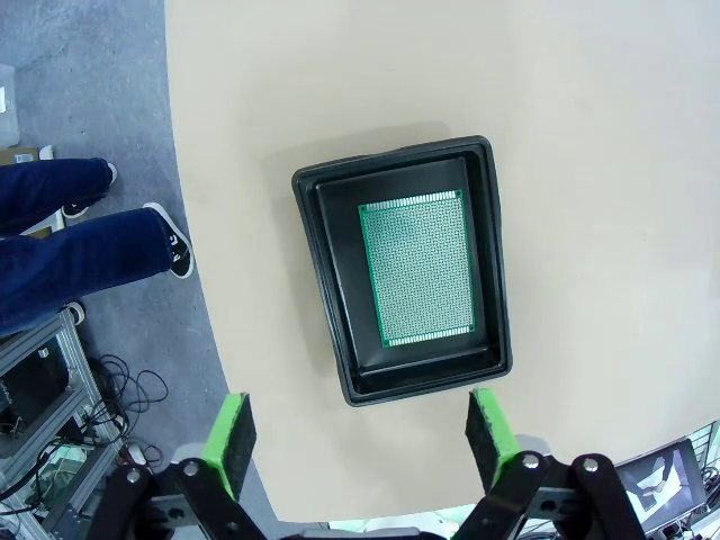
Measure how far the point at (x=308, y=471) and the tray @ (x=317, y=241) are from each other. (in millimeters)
Somewhere around 247 millimeters.
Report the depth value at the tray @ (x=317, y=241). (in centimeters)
About 27.7 centimeters from the camera.
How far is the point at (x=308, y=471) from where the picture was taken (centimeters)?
That's 37.8 centimeters.
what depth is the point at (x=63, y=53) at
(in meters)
I'd say 0.955 meters.
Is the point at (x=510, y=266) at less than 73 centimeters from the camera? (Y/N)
Y
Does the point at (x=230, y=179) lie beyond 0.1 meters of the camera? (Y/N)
Y
